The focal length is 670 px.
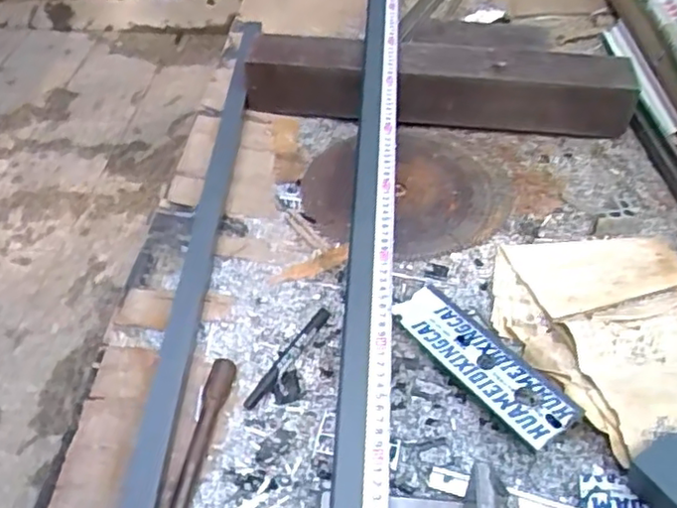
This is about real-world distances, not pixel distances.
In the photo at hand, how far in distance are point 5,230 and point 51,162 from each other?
269mm

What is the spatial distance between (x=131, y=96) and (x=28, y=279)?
0.731 m

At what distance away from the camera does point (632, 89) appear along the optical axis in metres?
0.889

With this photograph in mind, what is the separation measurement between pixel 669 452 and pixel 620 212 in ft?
1.165

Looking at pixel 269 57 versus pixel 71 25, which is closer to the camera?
pixel 269 57

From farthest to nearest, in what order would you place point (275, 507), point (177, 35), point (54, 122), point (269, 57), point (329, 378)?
point (177, 35) > point (54, 122) > point (269, 57) > point (329, 378) > point (275, 507)

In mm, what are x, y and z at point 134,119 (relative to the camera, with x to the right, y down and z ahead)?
(-641, -423, 2095)

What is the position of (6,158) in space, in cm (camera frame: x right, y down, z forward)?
(-99.7, -28.8, 200.1)

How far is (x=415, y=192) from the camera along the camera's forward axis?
2.793 feet

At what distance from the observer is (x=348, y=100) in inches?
35.03

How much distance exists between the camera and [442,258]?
2.584 feet

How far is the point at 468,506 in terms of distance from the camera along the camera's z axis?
1.606 ft

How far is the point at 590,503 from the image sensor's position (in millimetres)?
560

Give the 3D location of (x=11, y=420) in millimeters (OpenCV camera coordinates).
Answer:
(-697, 354, 1421)

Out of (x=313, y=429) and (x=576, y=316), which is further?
(x=576, y=316)

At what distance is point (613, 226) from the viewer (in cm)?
81.2

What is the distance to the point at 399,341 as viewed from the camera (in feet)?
2.278

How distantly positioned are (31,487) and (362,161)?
103.2 cm

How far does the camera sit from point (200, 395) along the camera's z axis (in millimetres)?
647

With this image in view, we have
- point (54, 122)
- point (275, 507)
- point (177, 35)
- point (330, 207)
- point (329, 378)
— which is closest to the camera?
point (275, 507)

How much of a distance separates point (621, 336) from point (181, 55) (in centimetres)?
203.3

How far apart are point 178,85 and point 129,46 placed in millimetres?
428

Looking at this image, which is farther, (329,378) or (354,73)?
(354,73)
